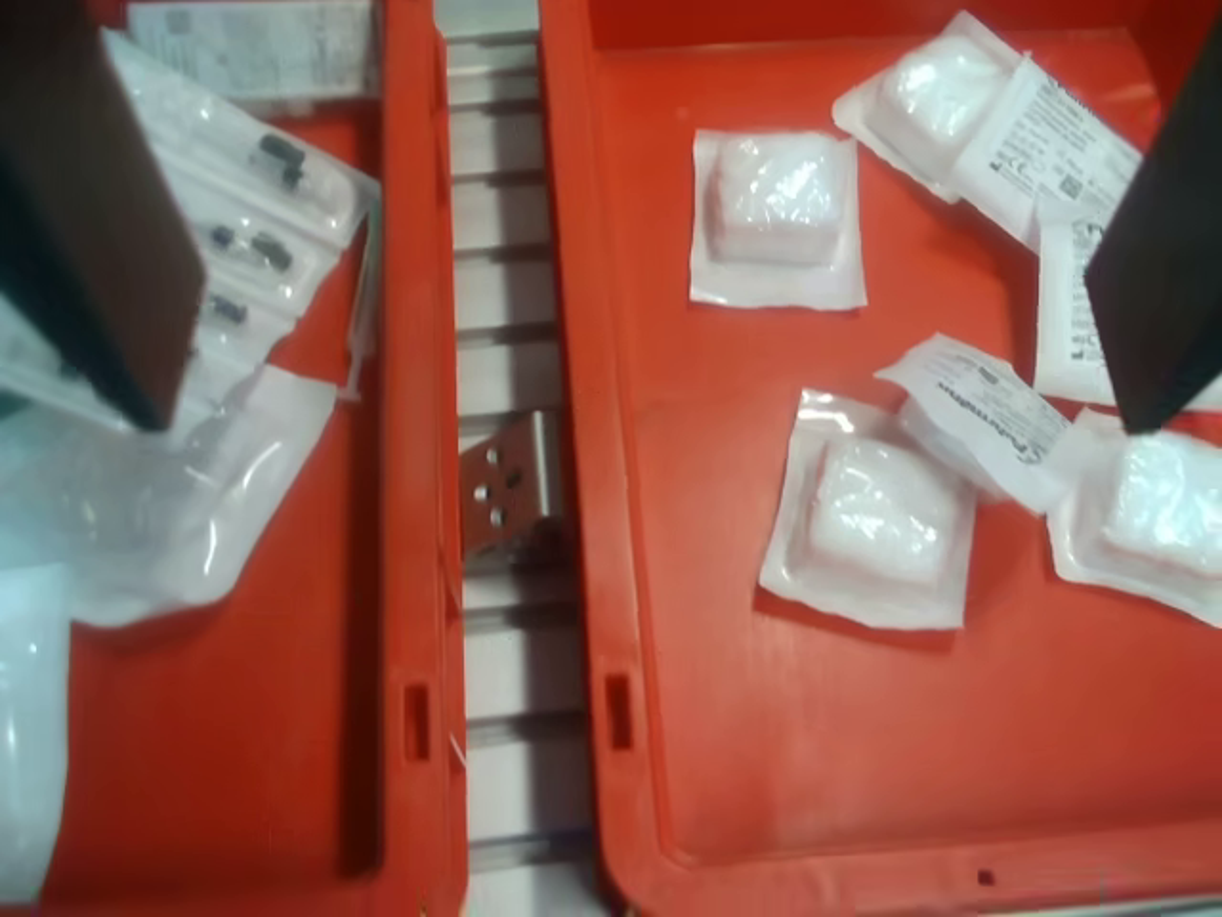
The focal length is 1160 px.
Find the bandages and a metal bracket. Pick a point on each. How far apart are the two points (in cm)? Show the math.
Bandages: at (776, 199), depth ≈ 46.3 cm
Metal bracket: at (512, 488), depth ≈ 40.6 cm
Offset in the image plane ≈ 15.0 cm
Depth offset = 46.3 − 40.6 = 5.7 cm
Total distance = √(offset in the image plane² + depth offset²) = √(15.0² + 5.7²) = 16.0 cm
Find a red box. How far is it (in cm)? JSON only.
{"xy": [764, 728], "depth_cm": 39.7}
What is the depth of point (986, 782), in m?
0.391
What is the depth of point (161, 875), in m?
0.372
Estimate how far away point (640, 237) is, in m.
0.486
